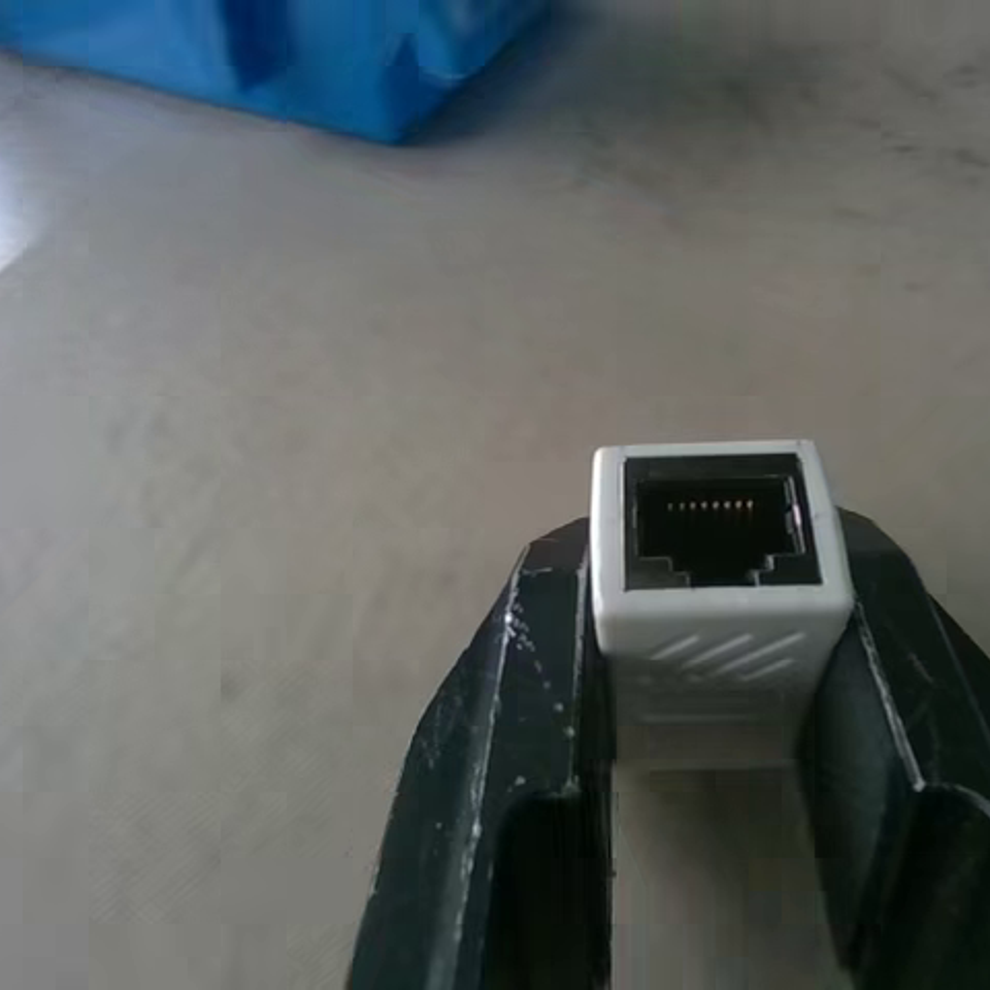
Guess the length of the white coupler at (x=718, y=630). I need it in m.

Approximately 0.032 m.

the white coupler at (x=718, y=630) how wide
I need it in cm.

It measures about 2.1 cm.

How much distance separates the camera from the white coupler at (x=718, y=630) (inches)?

2.7 in, roughly.

